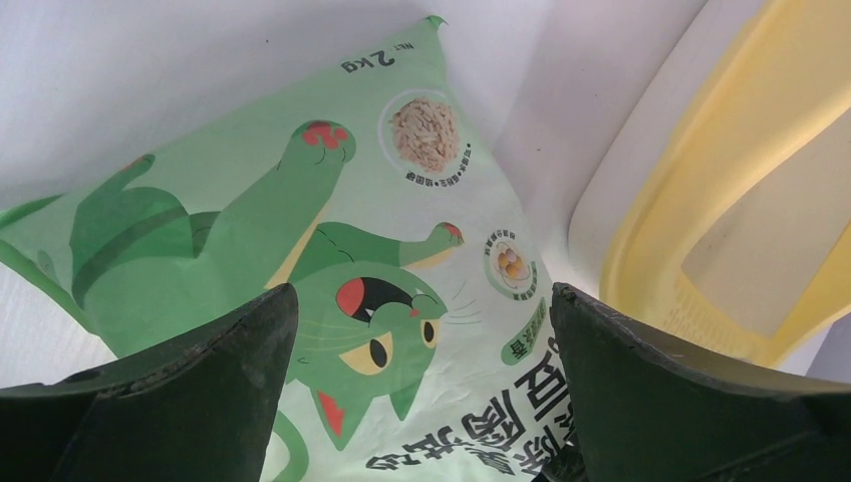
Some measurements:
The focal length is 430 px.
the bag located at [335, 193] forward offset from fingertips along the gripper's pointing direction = 0.07 m
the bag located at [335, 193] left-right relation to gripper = Left
